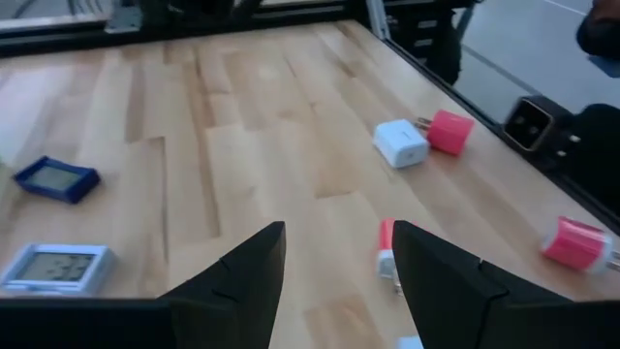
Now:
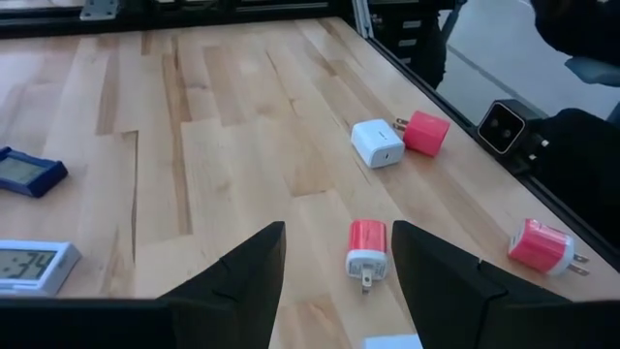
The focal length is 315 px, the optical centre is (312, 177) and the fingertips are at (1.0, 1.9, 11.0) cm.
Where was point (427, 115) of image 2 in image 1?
[450, 114]
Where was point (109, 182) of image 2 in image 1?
[140, 187]
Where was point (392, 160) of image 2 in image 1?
[417, 159]
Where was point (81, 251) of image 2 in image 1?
[117, 254]
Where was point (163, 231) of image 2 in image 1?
[193, 233]
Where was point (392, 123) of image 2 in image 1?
[415, 123]
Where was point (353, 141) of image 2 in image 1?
[375, 141]
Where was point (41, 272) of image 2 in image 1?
[81, 275]
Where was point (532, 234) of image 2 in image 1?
[566, 231]
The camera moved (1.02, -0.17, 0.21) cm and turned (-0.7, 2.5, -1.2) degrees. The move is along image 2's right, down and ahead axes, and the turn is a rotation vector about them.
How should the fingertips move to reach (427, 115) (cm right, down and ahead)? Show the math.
In image 1: (450, 114)
Lens distortion: small
Without the rotation = (450, 114) rotated by (0.7, -2.5, 1.2) degrees = (436, 114)
Shift in x = 436 − 427 = 9 px, too small to triangulate
Depth by eye ≈ 33.3 cm
Right of the camera = (x − centre x) × depth ÷ focal length = (427 − 312) × 33.3 ÷ 315 = 12.2 cm
Down from the camera = (y − centre y) × depth ÷ focal length = (115 − 177) × 33.3 ÷ 315 = -6.6 cm
Offset = (right, down, depth) − fingertips = (12.2, -6.6, 33.3) − (1.0, 1.9, 11.0) = (11.2, -8.5, 22.3) cm
Between the fingers? no
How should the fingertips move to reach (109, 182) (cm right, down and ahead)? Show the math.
In image 1: (140, 187)
Lens distortion: small
Without the rotation = (140, 187) rotated by (0.7, -2.5, 1.2) degrees = (122, 180)
Shift in x = 122 − 109 = 13 px
Pixels from centre = 122 − 312 = -190 px
Depth = (focal length × move right − pixels from centre × move ahead) ÷ shift = (315 × 1.02 − (-190) × 0.21) ÷ 13 = (321.3 − (-39.9)) ÷ 13 = 361.2 ÷ 13 = 27.8 cm
Right of the camera ≈ -18.1 cm
Down from the camera ≈ 0.5 cm
Offset = (right, down, depth) − fingertips = (-18.1, 0.5, 27.8) − (1.0, 1.9, 11.0) = (-19.1, -1.4, 16.8) cm
Between the fingers? no
